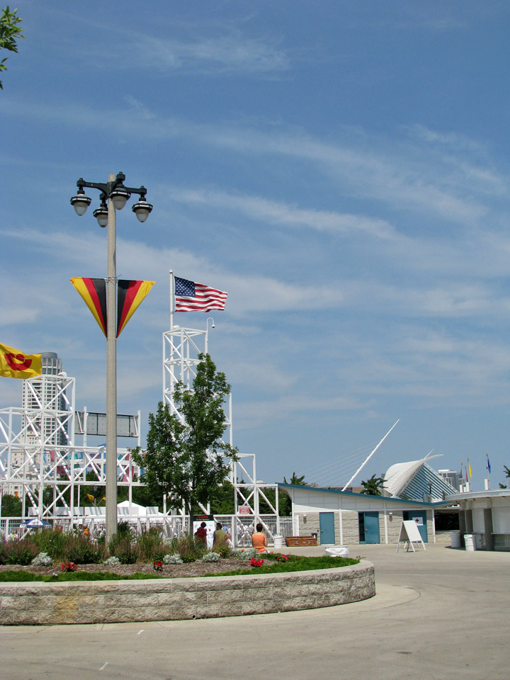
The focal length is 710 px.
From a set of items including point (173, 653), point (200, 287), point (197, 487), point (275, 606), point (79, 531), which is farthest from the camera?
point (200, 287)

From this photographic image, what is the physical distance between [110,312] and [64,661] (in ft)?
25.1

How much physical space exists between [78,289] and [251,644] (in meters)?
8.07

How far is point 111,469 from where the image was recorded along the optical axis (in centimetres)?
1370

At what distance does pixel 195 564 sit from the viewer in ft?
44.1

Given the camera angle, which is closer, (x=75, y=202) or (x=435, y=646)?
(x=435, y=646)

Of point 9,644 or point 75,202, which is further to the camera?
point 75,202

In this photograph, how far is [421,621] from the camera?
10820 millimetres

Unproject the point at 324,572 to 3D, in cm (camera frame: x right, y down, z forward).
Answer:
(124, 414, 1263)

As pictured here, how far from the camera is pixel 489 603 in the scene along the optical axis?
12938 millimetres

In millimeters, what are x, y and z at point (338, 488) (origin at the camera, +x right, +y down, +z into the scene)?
(8742, 15455, 73938)

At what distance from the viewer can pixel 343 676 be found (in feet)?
24.3

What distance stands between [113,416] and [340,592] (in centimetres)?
539

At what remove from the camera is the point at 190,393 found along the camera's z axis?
2342 cm

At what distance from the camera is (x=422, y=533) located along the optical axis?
137 feet

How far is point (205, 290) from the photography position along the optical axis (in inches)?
1406

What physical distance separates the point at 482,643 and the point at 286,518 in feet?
106

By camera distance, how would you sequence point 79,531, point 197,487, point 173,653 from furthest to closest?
point 197,487
point 79,531
point 173,653

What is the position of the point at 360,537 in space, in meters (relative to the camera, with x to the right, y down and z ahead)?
(6.11, 11.38, 40.94)

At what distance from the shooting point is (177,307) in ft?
115

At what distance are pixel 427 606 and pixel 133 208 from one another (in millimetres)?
9508

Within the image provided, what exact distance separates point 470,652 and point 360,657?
1379mm

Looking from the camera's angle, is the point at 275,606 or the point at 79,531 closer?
the point at 275,606
